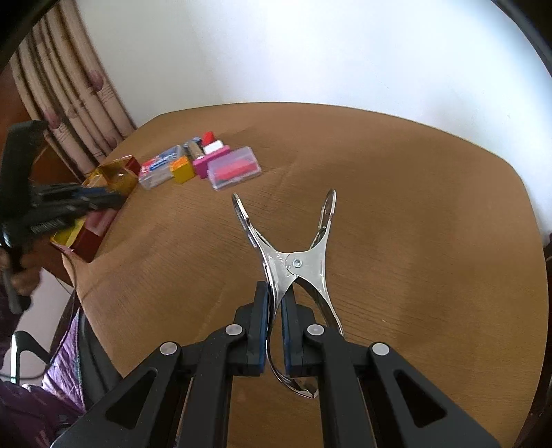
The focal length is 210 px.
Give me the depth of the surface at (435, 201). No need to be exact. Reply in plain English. The camera sees the surface at (435, 201) at a depth of 21cm.
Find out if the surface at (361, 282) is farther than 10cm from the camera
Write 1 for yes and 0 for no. 1
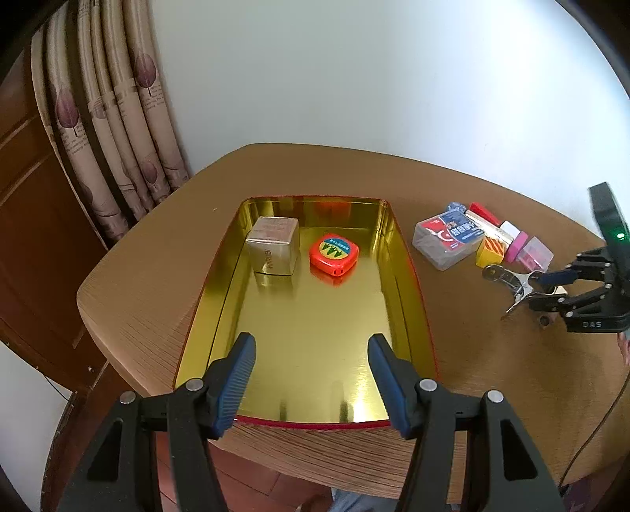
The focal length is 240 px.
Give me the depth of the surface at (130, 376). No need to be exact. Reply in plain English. The camera sees the surface at (130, 376) at a depth of 21cm.
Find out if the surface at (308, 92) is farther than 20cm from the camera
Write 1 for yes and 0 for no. 1
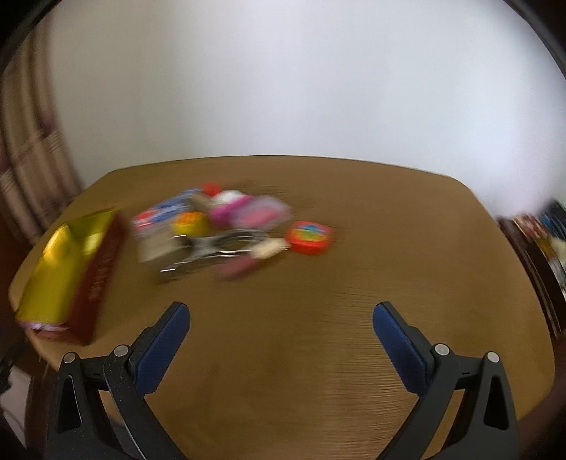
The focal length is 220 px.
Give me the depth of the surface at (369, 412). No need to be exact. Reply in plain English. The camera sees the surface at (369, 412) at a depth of 14cm.
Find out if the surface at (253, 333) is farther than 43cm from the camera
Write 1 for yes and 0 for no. 0
